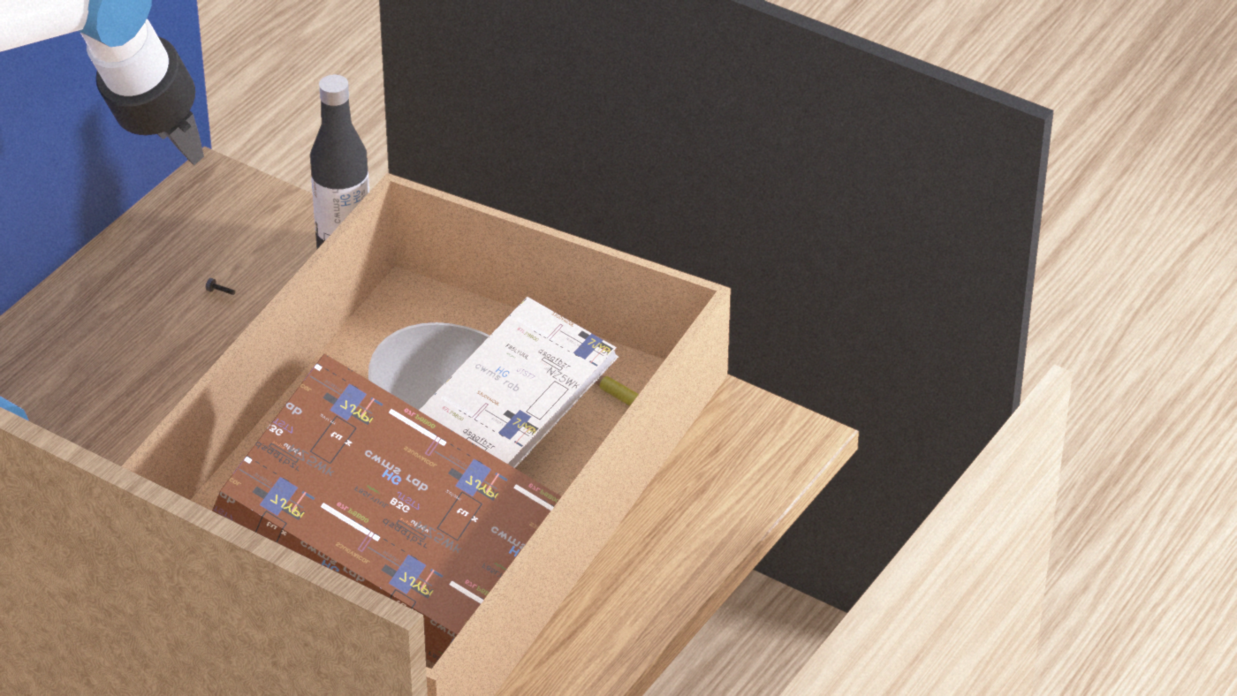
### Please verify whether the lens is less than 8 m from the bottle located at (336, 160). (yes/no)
Yes

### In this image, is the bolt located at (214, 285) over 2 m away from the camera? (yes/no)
Yes

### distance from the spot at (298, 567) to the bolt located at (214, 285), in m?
0.89 m

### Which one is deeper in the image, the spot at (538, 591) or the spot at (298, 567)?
The spot at (538, 591)

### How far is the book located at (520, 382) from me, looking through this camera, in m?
3.30 m

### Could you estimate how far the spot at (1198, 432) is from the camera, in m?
4.37 m

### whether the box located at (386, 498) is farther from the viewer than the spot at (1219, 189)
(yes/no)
No

